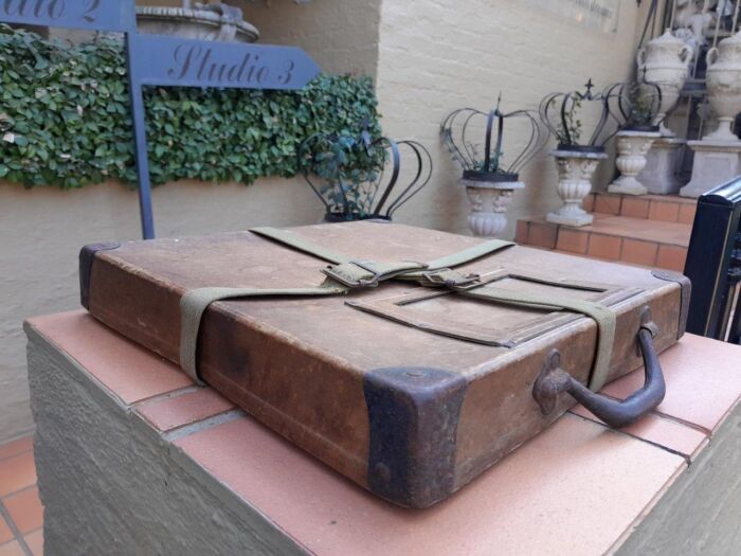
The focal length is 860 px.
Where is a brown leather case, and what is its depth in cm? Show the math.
Pixel: (381, 345)
Opposite edges: (85, 303), (669, 345)
Size in pixels = √((669 - 85)² + (345 - 303)²) = 586 px
Actual size ≈ 56.5 cm
Depth = focal length · actual size / size in pixels = 860 · 56.5 / 586 = 82.9 cm
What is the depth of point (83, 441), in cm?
96.9
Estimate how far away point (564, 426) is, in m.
0.857
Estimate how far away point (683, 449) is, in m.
0.828
